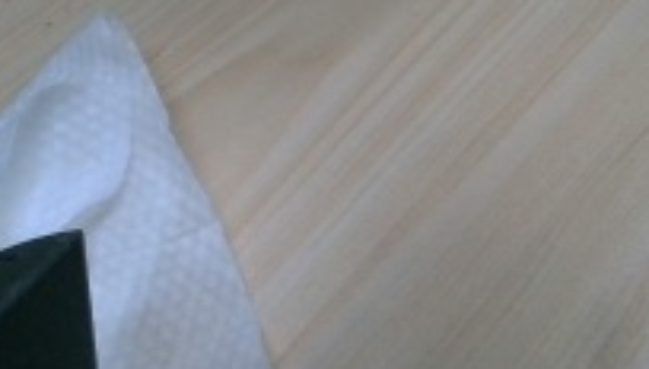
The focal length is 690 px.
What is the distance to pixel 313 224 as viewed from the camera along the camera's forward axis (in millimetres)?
156

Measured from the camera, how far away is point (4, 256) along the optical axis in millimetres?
88

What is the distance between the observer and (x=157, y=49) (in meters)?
0.195

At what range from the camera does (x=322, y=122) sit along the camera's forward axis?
173 millimetres

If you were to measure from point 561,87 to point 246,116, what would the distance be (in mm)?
78

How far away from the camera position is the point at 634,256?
0.466 feet

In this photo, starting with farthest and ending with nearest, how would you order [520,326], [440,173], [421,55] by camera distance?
[421,55] > [440,173] > [520,326]

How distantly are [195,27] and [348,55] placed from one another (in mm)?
46

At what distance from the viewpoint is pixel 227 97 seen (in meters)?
0.181

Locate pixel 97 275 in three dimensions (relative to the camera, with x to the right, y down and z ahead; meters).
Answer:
(-0.046, 0.018, 0.138)

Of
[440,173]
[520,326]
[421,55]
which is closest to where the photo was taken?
[520,326]

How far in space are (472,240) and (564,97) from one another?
0.046 meters

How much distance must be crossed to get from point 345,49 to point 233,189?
5.1 centimetres

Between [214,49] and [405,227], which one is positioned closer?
[405,227]

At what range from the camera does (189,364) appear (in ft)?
0.440

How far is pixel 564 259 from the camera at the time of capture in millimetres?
143

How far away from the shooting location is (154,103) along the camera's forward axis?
0.516 feet

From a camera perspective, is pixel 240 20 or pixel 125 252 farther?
pixel 240 20

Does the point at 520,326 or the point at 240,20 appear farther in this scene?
the point at 240,20

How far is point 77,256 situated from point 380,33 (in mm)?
118

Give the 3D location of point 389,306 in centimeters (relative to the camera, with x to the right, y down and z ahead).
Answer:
(1.3, 2.5, 14.2)

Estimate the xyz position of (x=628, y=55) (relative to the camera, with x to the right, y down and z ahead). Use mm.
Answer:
(75, -32, 173)
